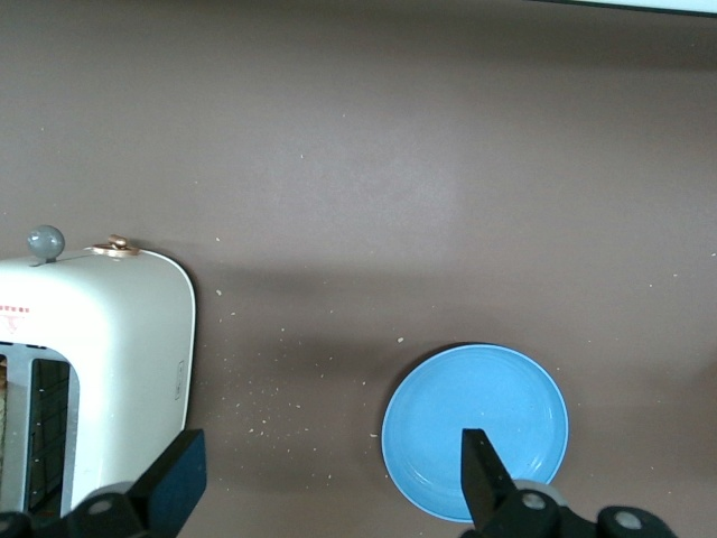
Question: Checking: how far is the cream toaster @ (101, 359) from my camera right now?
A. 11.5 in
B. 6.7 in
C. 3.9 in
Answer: A. 11.5 in

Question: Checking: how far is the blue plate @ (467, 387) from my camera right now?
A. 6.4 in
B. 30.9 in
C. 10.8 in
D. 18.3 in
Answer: D. 18.3 in

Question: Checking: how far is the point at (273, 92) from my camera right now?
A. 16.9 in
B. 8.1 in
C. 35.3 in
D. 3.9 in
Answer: A. 16.9 in

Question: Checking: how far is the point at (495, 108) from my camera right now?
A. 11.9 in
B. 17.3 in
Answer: B. 17.3 in

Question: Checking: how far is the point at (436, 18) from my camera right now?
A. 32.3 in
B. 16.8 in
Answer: B. 16.8 in

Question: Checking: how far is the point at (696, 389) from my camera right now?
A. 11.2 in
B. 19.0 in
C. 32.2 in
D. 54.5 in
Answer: B. 19.0 in

